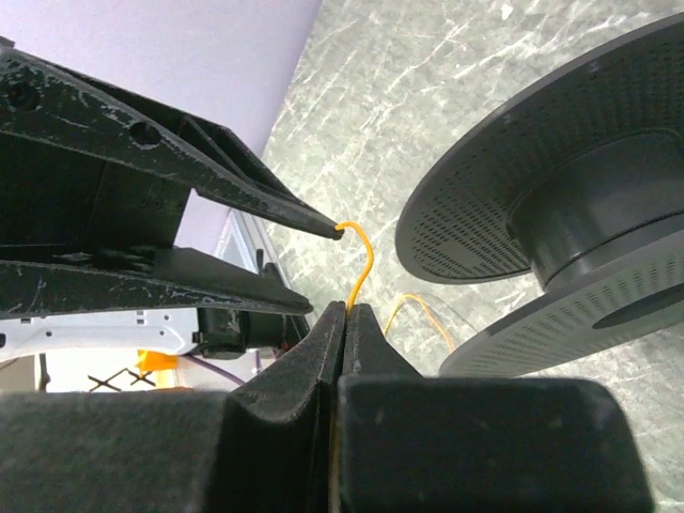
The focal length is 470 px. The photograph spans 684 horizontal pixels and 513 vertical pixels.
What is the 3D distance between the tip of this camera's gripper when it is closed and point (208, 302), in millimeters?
61

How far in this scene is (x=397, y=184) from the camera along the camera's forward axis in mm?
495

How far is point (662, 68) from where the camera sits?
149 millimetres

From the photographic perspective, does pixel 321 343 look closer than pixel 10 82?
Yes

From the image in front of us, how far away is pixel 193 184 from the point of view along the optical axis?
16.3 cm

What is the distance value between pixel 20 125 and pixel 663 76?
20.2 centimetres

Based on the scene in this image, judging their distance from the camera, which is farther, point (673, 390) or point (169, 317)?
point (169, 317)

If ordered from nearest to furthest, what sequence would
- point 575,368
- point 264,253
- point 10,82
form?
point 10,82 → point 575,368 → point 264,253

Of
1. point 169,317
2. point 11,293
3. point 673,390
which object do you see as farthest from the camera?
point 169,317

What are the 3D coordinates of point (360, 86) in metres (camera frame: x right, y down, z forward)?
(0.023, -0.206, 0.559)

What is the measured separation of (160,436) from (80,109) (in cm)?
13.8

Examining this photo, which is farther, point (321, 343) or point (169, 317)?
point (169, 317)

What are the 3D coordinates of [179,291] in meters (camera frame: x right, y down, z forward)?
(-0.060, 0.013, 0.175)

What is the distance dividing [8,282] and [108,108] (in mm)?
62

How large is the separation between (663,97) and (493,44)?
0.879ft

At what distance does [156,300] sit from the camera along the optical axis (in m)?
0.173

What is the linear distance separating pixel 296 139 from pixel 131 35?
247 millimetres

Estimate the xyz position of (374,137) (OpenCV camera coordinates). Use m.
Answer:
(0.038, -0.137, 0.530)

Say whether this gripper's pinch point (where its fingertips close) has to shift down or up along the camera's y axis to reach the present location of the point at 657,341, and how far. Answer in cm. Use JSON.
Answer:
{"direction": "down", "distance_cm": 3.6}

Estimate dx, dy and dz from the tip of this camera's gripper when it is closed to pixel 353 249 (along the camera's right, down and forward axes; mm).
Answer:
(11, -26, 406)

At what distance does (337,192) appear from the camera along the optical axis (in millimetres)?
591

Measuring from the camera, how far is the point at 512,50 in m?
0.380

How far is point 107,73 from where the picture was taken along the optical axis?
2.080 feet

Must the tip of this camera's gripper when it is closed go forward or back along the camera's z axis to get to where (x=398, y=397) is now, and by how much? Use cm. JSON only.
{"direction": "back", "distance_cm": 11.6}

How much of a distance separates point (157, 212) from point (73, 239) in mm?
38

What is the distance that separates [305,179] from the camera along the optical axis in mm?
660

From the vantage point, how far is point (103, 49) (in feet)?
2.009
